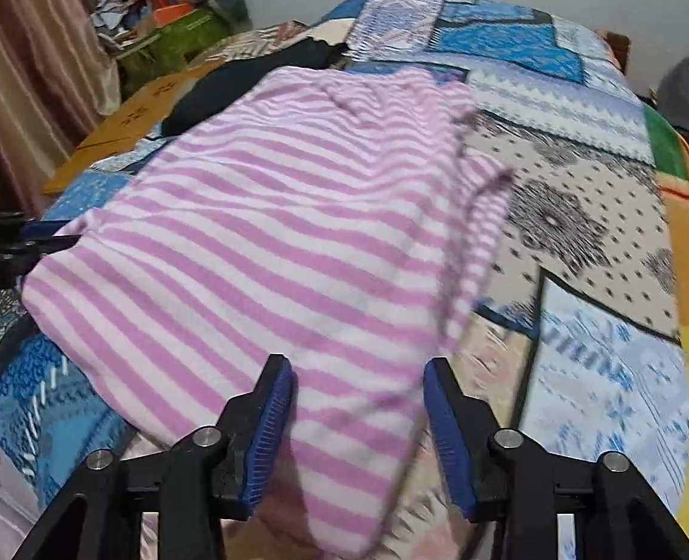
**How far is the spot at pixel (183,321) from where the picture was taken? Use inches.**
5.5 inches.

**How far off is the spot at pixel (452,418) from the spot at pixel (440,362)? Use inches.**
1.1 inches.

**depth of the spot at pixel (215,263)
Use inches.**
6.1 inches.

